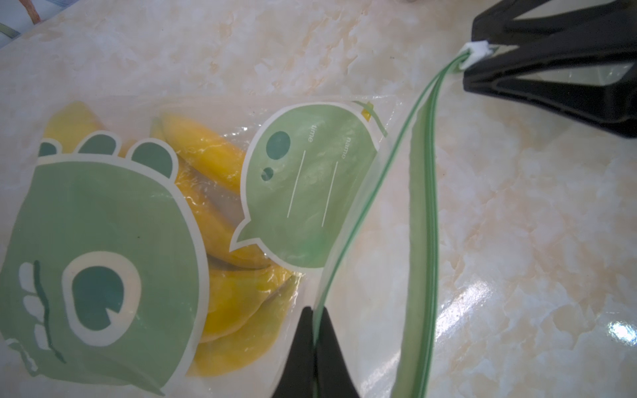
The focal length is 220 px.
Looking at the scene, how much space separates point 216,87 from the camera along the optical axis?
25.3cm

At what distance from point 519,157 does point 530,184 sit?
2.7cm

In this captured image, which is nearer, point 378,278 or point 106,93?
point 378,278

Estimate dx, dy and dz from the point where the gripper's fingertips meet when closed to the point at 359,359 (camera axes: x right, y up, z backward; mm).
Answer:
(38, -86, -101)

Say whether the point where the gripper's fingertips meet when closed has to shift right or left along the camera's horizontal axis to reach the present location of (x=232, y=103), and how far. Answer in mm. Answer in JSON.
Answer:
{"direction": "left", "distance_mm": 92}

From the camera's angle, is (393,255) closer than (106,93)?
Yes

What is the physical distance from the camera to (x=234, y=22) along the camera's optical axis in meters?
0.27

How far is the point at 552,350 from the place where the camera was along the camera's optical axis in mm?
193

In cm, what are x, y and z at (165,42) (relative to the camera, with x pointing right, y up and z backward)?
(-17.9, 16.8, -26.6)

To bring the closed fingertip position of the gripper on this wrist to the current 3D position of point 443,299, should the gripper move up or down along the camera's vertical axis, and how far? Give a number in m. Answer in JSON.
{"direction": "down", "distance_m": 0.040}

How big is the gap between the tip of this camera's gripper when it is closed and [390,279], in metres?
0.14

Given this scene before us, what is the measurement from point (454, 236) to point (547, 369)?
0.12 meters

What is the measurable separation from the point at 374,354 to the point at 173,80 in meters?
0.34

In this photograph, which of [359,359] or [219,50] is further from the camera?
[219,50]

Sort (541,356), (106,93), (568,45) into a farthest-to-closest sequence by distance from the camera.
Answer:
(106,93)
(541,356)
(568,45)

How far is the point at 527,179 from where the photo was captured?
222 millimetres

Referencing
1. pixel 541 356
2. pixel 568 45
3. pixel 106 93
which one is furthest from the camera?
pixel 106 93

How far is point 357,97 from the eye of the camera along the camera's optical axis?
245 millimetres

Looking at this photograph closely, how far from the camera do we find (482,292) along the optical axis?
0.668 ft

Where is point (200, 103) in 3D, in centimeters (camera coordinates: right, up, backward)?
(-12.7, 9.3, -24.8)

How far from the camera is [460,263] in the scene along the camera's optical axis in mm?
209

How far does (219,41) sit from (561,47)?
298mm

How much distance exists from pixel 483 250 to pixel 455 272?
33mm

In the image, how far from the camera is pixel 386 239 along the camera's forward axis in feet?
0.70

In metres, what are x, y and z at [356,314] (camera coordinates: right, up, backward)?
(0.037, -0.103, -0.203)

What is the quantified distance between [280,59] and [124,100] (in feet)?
0.60

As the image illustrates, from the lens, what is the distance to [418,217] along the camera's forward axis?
0.22 meters
